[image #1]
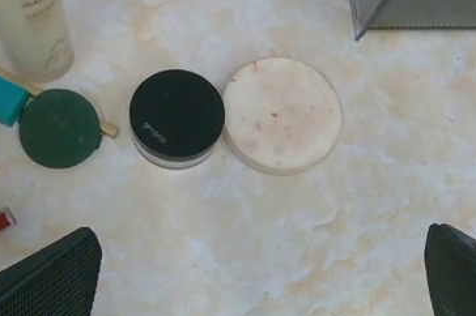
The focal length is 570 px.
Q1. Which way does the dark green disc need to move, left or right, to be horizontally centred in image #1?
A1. right

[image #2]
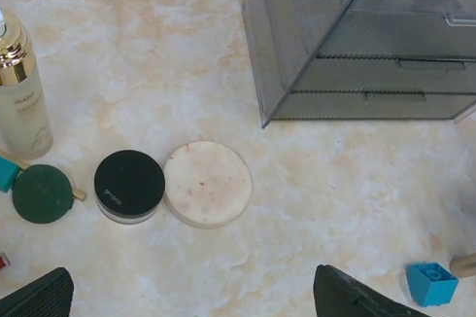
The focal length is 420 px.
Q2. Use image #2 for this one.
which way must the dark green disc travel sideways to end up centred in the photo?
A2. right

